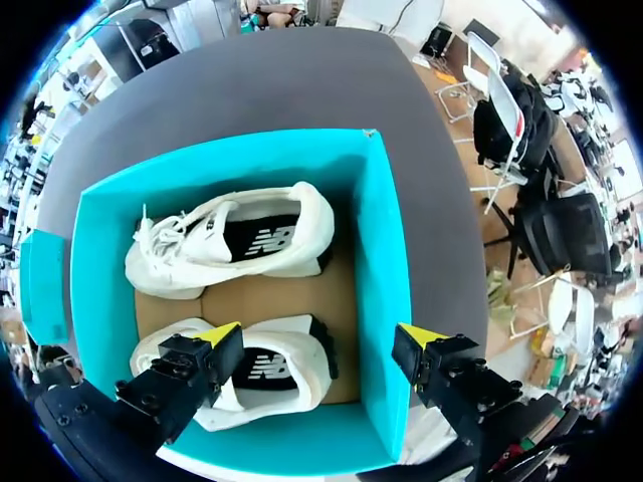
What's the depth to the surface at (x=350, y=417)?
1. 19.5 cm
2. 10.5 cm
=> 1
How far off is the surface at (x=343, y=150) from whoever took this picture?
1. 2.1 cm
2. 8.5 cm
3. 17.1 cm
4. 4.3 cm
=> 3
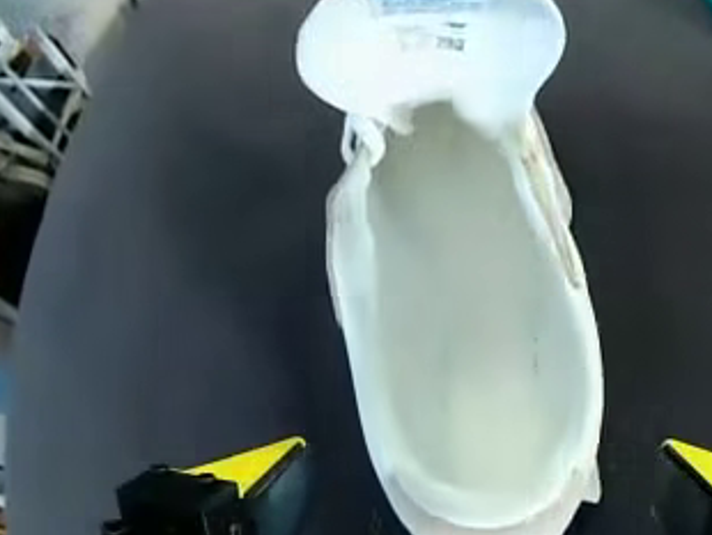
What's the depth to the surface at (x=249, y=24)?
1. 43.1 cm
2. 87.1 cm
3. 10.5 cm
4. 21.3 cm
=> 1
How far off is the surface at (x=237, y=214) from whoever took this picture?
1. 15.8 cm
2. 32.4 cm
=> 2
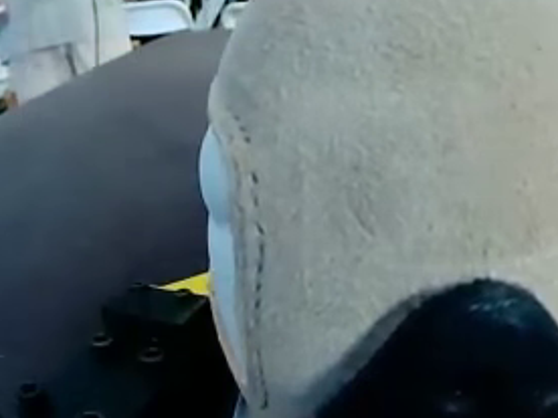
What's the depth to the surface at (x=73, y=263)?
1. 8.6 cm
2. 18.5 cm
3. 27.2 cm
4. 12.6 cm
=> 2
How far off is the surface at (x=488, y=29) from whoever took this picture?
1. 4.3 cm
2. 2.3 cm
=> 1
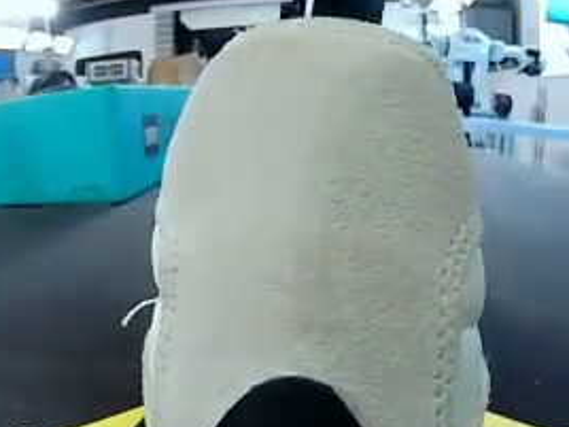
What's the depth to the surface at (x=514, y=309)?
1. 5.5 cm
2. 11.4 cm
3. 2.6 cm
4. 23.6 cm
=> 4
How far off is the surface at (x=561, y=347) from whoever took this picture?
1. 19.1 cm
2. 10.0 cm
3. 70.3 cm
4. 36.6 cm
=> 1
